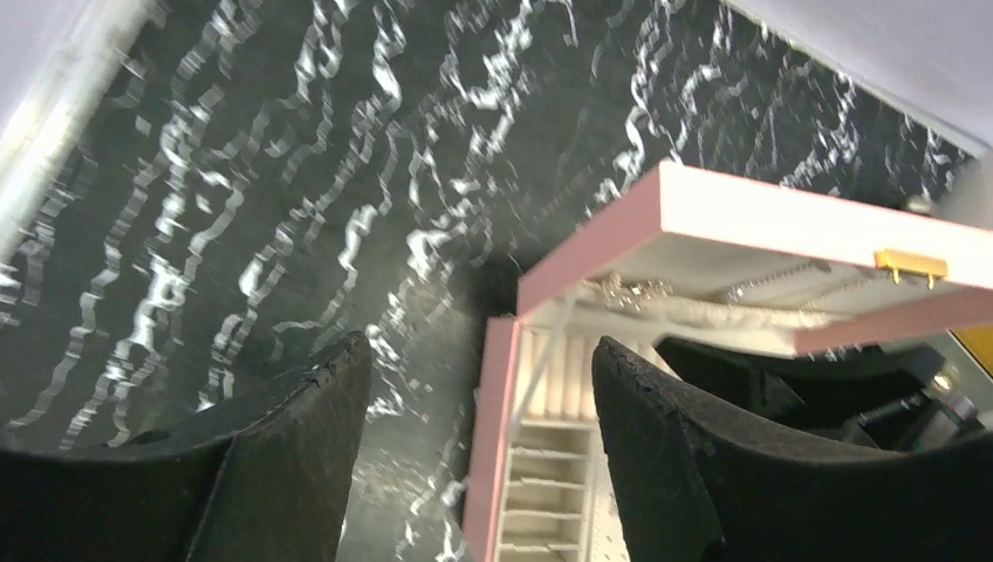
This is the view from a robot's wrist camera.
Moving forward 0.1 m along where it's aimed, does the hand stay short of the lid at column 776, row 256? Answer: No.
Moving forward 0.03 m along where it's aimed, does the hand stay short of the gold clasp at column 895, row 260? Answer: Yes.
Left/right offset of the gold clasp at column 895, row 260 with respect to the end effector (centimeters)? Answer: right: 17
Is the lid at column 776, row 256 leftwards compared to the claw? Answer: No.
